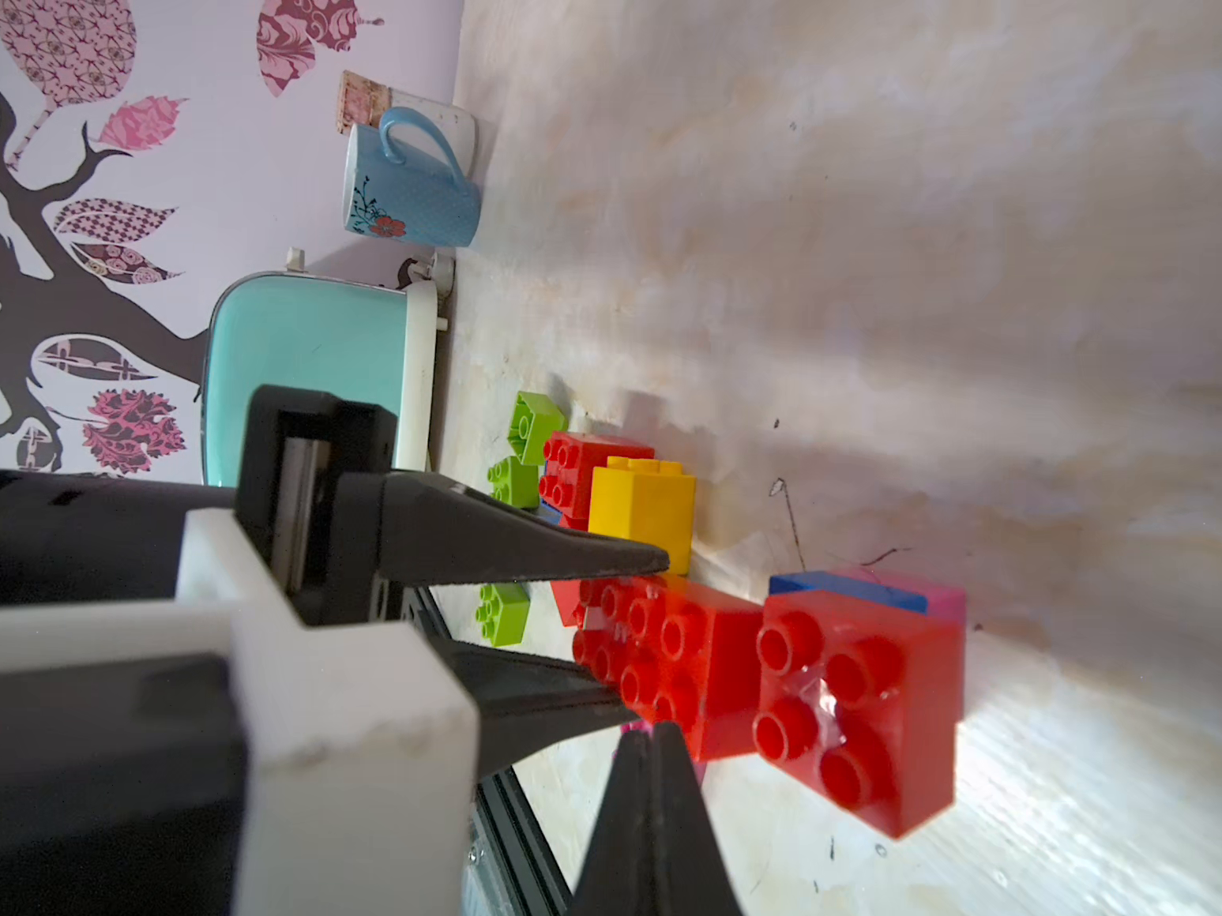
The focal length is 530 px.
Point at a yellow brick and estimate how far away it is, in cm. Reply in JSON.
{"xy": [644, 508], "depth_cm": 20.7}
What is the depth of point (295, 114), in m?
0.572
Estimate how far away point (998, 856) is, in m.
0.125
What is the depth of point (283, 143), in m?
0.572
